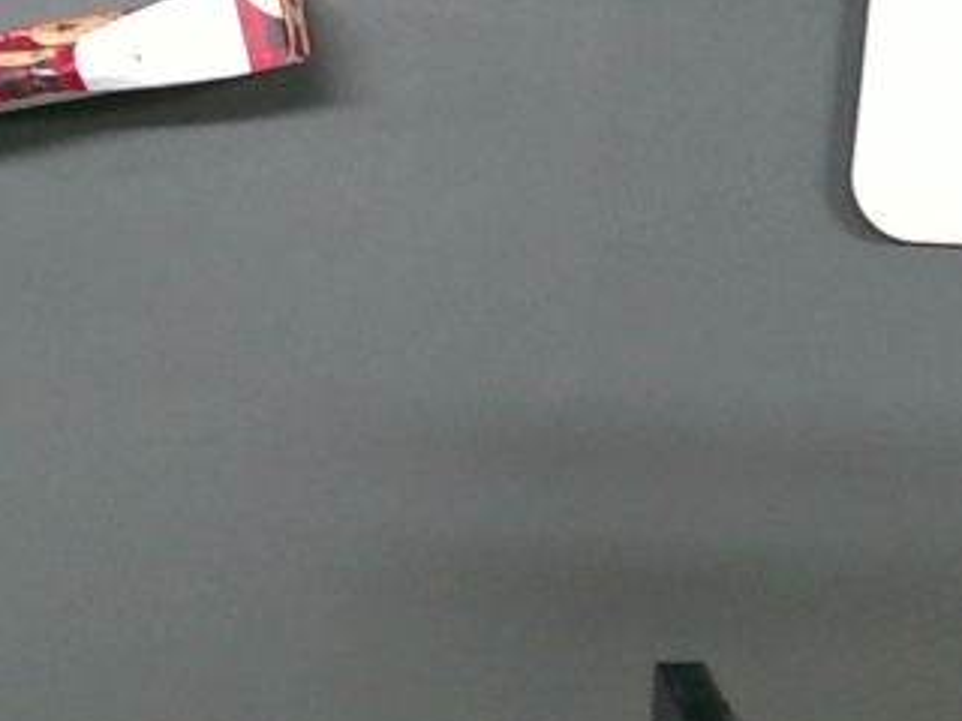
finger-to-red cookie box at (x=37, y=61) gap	0.432 m
